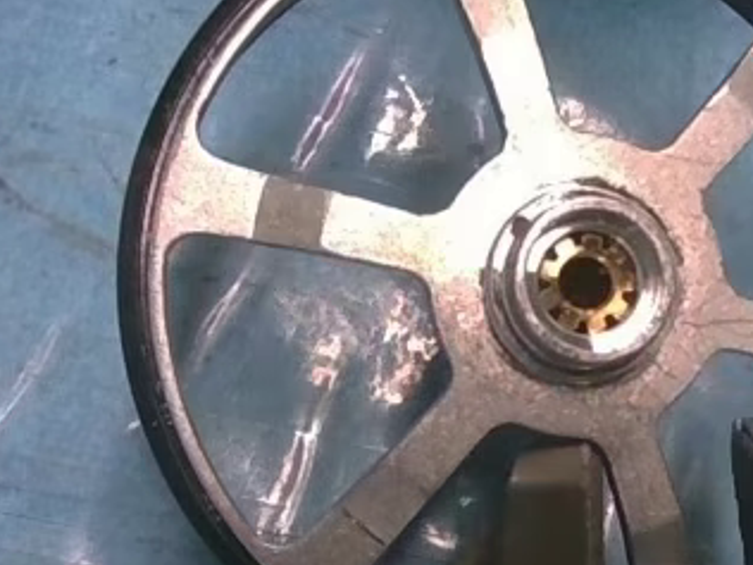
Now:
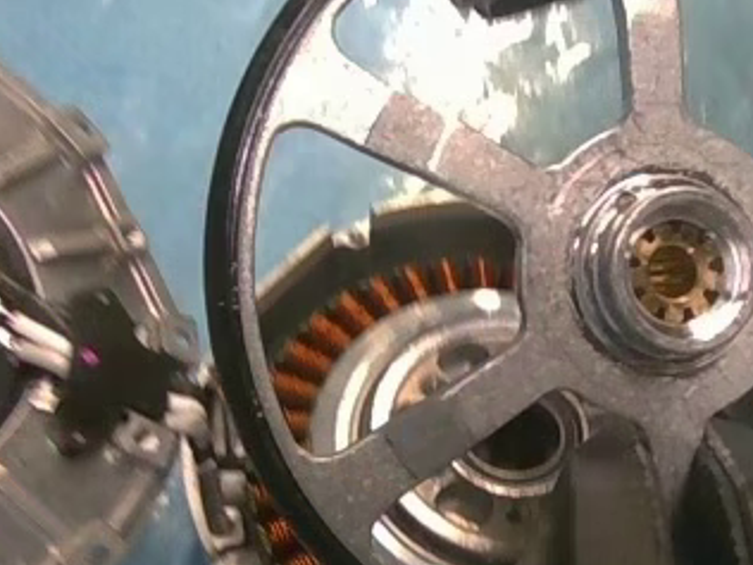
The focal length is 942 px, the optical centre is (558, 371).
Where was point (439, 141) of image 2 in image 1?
moved
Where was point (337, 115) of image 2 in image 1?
moved
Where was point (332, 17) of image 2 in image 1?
moved
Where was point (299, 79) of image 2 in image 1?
moved
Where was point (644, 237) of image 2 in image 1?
moved
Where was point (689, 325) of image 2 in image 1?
moved
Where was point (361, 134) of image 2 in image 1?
moved
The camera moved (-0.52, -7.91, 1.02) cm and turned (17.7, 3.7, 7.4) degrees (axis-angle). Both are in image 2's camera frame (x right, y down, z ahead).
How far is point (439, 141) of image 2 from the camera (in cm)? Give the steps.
Match in image 1: it moved, so can't triangulate
Depth ≈ 9.1 cm
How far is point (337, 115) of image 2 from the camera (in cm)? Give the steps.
Match in image 1: it moved, so can't triangulate
Depth ≈ 8.8 cm
